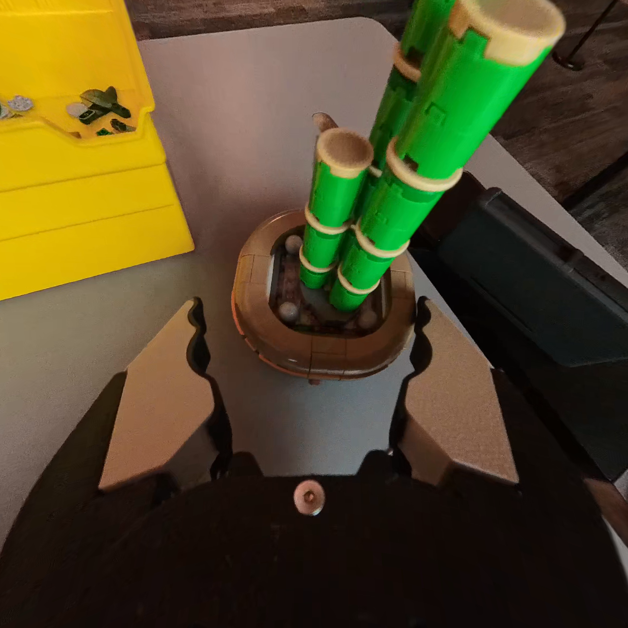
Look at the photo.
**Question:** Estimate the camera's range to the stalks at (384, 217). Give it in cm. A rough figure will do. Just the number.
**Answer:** 7

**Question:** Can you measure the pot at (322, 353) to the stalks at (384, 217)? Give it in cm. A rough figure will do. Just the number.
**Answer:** 7

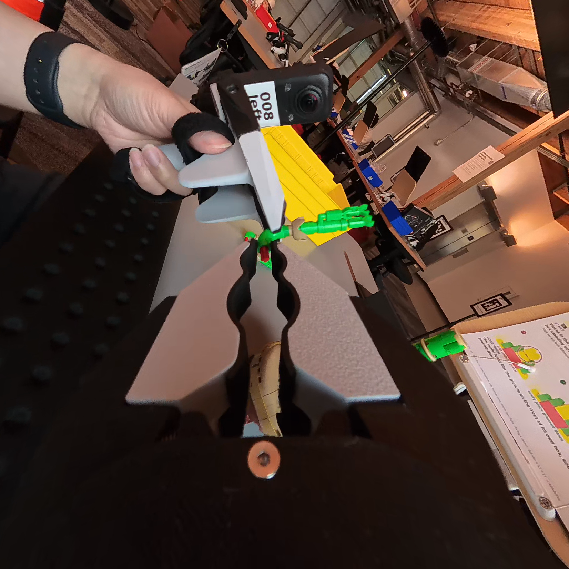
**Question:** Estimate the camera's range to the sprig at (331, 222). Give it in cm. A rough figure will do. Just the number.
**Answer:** 16

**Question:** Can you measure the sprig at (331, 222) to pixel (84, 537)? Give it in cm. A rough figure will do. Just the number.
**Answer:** 15

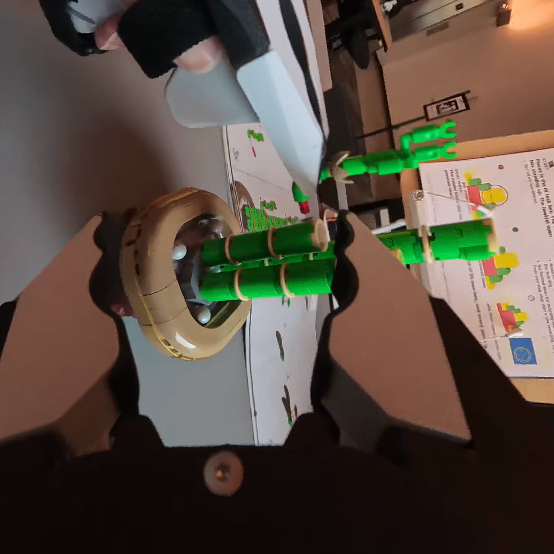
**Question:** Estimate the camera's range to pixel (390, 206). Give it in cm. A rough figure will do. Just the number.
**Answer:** 177

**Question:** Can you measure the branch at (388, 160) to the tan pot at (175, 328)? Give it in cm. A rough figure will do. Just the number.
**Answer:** 12

